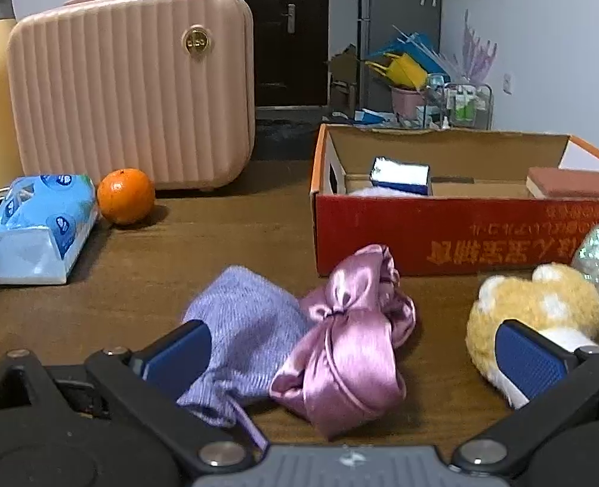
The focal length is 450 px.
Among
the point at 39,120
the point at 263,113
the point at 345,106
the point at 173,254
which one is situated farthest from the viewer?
the point at 263,113

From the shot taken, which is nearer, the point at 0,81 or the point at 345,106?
the point at 0,81

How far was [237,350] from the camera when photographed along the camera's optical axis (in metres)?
0.231

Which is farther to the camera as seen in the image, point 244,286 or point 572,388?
point 244,286

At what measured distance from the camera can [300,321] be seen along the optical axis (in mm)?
256

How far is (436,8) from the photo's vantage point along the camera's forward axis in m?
2.589

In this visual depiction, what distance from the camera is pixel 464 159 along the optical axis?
513 mm

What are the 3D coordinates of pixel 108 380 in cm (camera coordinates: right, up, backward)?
(-4.0, -2.9, -8.5)

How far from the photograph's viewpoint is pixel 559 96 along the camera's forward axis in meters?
1.268

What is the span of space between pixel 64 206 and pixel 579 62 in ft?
4.677

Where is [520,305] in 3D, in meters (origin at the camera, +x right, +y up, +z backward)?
(0.115, -0.034, -0.213)

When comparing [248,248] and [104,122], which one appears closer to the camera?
[248,248]

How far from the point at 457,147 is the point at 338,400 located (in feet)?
1.314

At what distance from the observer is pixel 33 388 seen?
0.078m

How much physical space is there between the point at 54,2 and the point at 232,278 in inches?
112.19

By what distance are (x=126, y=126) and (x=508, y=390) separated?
446mm

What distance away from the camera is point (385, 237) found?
326 millimetres

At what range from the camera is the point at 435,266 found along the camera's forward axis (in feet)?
1.101

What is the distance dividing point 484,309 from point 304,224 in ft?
0.775

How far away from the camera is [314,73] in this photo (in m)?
4.509

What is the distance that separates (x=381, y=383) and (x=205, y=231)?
275 mm

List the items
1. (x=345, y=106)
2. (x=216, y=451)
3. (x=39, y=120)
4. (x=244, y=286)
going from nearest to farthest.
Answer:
(x=216, y=451)
(x=244, y=286)
(x=39, y=120)
(x=345, y=106)

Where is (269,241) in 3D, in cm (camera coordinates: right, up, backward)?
(-2.8, 0.2, -40.7)
